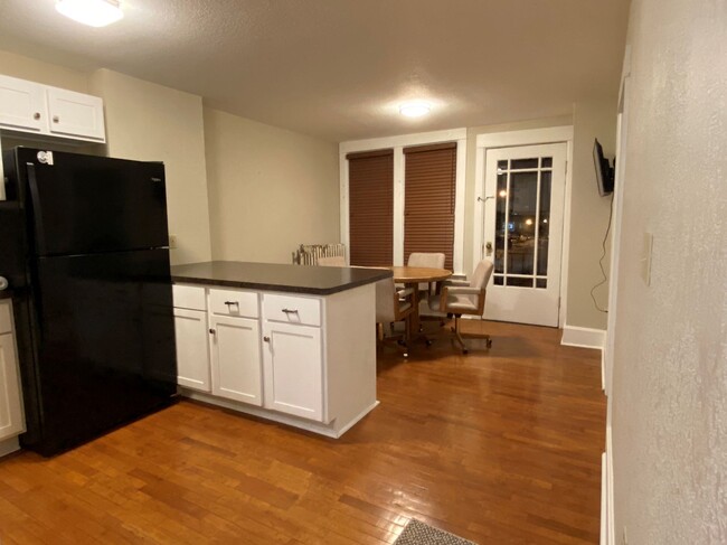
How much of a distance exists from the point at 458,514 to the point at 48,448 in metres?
2.17

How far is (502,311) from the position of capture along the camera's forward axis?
5.07 m

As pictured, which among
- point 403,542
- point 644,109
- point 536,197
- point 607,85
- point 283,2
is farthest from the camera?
point 536,197

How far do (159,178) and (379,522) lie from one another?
2.41 meters

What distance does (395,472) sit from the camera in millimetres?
2059

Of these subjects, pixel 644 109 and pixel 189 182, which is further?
pixel 189 182

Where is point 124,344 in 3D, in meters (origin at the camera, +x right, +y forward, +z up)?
(-1.50, 2.58, -0.45)

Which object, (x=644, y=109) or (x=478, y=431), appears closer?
(x=644, y=109)

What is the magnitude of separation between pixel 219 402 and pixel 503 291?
3.56 m

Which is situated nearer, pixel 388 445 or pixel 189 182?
pixel 388 445

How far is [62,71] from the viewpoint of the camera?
2.88m

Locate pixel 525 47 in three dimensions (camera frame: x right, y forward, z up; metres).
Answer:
(1.06, 2.68, 1.47)

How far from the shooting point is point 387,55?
109 inches

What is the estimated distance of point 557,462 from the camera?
2.11 metres

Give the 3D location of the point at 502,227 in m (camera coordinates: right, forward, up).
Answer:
(1.69, 4.98, 0.54)

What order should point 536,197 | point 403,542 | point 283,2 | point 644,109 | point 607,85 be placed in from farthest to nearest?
point 536,197
point 607,85
point 283,2
point 403,542
point 644,109

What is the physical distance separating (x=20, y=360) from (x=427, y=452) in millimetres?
2277

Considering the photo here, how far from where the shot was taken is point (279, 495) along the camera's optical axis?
190cm

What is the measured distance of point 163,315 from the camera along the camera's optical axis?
282 centimetres

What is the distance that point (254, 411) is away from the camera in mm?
2701

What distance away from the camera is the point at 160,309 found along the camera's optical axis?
2.80m

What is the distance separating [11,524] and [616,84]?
15.3ft

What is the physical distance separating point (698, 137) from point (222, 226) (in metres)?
4.09
